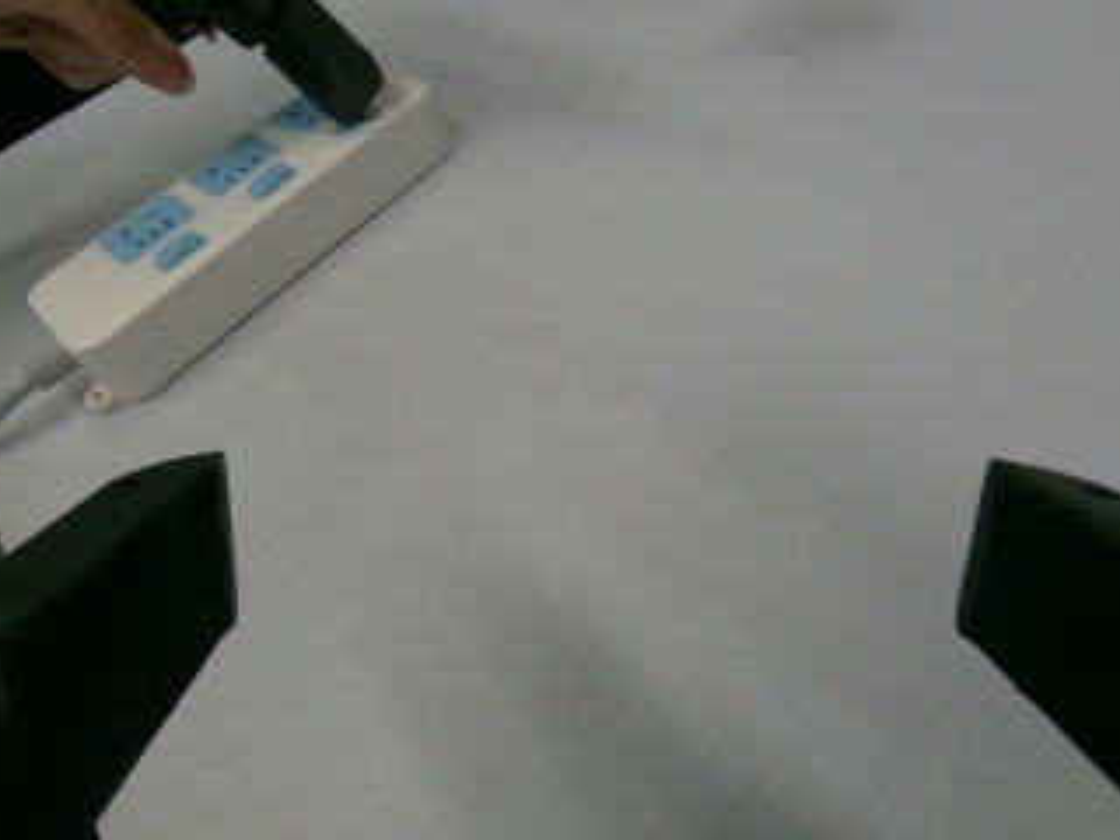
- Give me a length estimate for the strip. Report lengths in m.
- Approximately 0.160 m.
